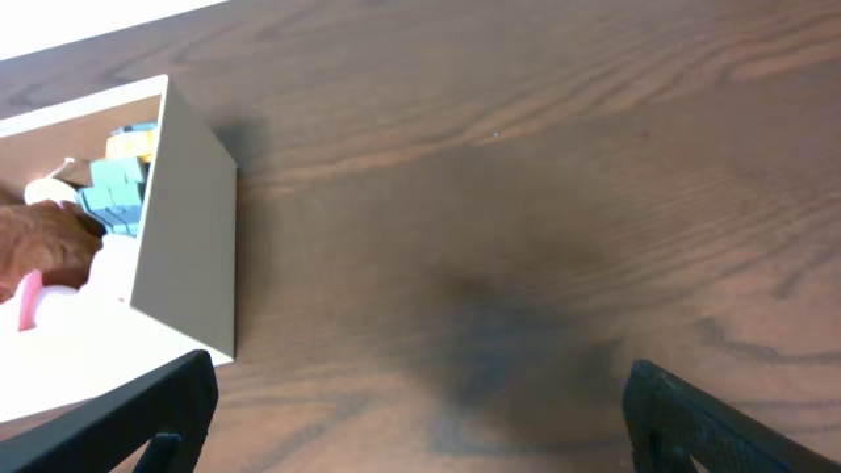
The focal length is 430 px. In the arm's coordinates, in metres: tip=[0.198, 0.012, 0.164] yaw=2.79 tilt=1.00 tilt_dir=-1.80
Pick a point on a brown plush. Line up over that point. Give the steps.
Brown plush: at (50, 243)
Where the gripper would land: (473, 459)
Gap right in the picture ≈ -0.261 m
Gap up in the picture ≈ 0.120 m
Picture right, in the arm's axes = (cos(yaw), sin(yaw)) = (cos(2.79), sin(2.79)) = (-0.939, 0.344)
Picture up, in the arm's axes = (-sin(yaw), cos(yaw)) = (-0.344, -0.939)
Move = gap right × picture right + gap up × picture up = -0.261 × (-0.939, 0.344) + 0.120 × (-0.344, -0.939) = (0.204, -0.202) m
New position = tip + move = (0.198, 0.012) + (0.204, -0.202) = (0.402, -0.190) m
Distance to move = √(0.204² + (-0.202)²) = 0.287 m
Lined up before the move (within 0.02 m)? 0.287 ≥ 0.02, so no
